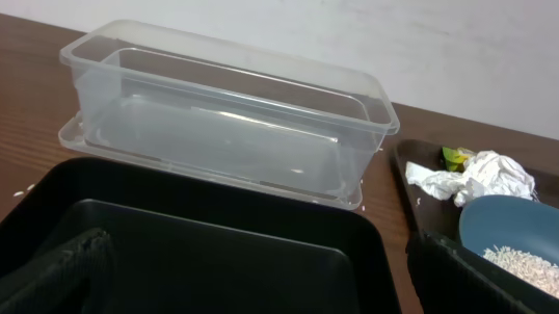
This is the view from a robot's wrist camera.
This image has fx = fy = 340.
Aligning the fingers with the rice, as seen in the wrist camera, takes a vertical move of 193 millimeters down.
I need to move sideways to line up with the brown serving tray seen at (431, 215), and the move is 188 millimeters to the right.
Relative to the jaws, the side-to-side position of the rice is 265 millimeters to the right.
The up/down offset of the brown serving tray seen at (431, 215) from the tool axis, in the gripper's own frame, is 177 millimeters down.
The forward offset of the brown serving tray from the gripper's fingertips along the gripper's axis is 219 millimeters.
